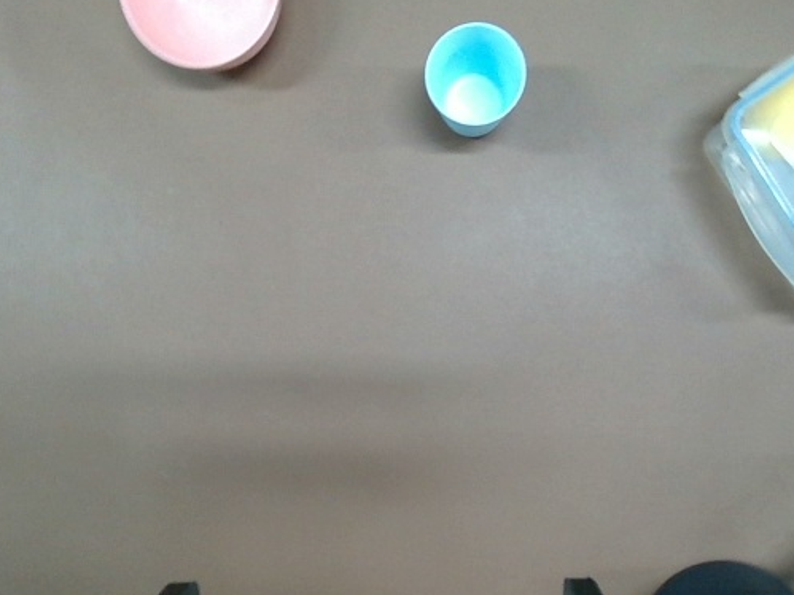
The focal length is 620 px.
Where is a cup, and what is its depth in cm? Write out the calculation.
Pixel: (476, 70)
Edge pixels: (440, 110), (512, 38)
Size in pixels = sqrt((512 - 440)^2 + (110 - 38)^2) = 102 px
True size: about 8.4 cm
Distance from the camera = focal length * true size / size in pixels = 620 * 8.4 / 102 = 51.1 cm
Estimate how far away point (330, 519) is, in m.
0.605
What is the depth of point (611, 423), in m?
0.574
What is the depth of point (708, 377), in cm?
56.3
